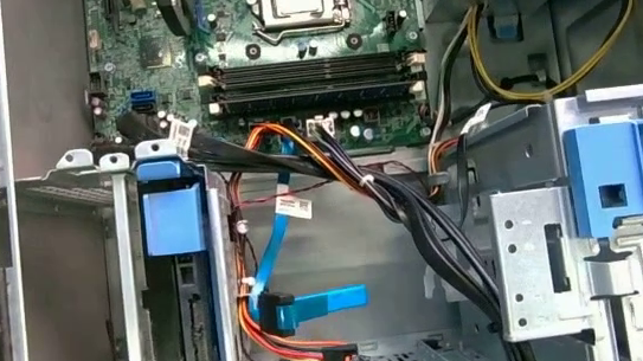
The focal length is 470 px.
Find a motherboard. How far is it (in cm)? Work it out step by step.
Location: (231, 21)
Edge pixels: (88, 33), (420, 33)
Apparent span = 420 − 88 = 332 px
Physical span ≈ 24.3 cm
Distance = focal length × physical span ÷ apparent span = 470 × 24.3 ÷ 332 = 34.4 cm
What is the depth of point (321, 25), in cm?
34.5
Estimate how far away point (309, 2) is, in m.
0.342
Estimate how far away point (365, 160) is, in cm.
34.8
